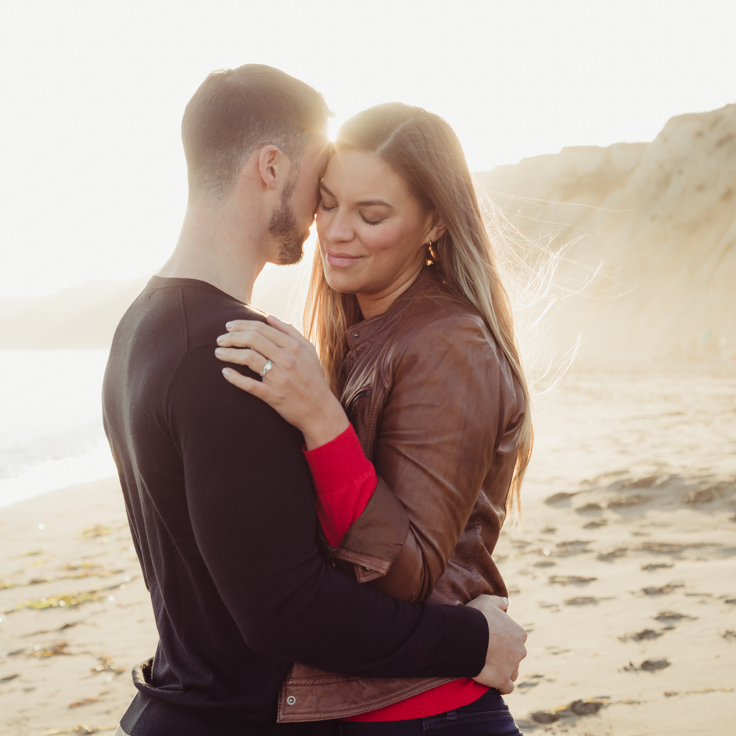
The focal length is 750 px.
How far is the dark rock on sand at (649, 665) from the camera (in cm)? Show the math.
Endpoints: (623, 667), (670, 664)
True size: about 25.8 cm
Apparent size = sqrt((670 - 623)^2 + (667 - 664)^2) = 47 px
Depth = focal length * true size / apparent size = 750 * 25.8 / 47 = 411.7 cm
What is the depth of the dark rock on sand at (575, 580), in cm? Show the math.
Endpoints: (548, 578), (596, 579)
True size: about 36.4 cm
Apparent size = sqrt((596 - 548)^2 + (579 - 578)^2) = 48 px
Depth = focal length * true size / apparent size = 750 * 36.4 / 48 = 568.8 cm
